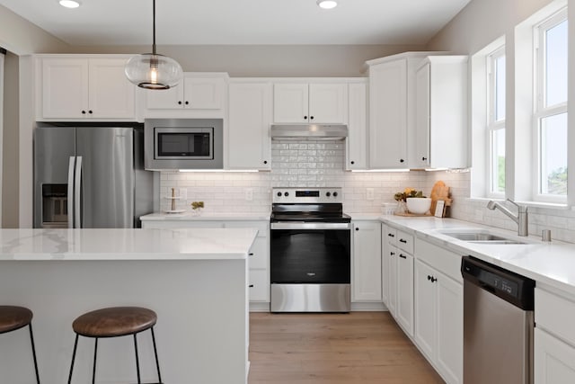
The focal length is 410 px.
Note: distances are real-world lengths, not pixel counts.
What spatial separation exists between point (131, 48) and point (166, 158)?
144 centimetres

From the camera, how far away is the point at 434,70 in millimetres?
3486

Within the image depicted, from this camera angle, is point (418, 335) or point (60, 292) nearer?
point (60, 292)

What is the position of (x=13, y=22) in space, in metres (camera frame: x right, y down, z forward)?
(-2.44, -1.51, 3.61)

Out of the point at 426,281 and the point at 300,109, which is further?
the point at 300,109

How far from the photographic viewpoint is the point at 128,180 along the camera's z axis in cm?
378

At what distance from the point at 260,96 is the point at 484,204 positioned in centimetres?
233

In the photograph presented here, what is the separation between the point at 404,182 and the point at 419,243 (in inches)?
68.0

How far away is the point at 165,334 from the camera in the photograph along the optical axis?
7.32 feet

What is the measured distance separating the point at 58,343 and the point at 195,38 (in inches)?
126

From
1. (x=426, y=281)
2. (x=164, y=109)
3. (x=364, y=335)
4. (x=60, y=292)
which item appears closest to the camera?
(x=60, y=292)

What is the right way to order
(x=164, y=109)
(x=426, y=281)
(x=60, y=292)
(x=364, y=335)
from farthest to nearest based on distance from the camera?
(x=164, y=109) → (x=364, y=335) → (x=426, y=281) → (x=60, y=292)

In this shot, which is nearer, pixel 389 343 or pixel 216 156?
pixel 389 343

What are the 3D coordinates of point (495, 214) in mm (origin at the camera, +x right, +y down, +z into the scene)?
(1547, 167, 3014)

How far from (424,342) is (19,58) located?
4307 millimetres

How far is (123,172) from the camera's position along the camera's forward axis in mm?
3764

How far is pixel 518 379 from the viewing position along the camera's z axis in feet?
5.28

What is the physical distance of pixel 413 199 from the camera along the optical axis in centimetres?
396

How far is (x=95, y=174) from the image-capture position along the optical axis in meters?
3.73

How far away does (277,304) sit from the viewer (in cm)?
392

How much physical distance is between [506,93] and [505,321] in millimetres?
1746

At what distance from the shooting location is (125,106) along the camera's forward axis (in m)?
4.02

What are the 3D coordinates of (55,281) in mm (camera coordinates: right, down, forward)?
(-1263, 489, 2203)
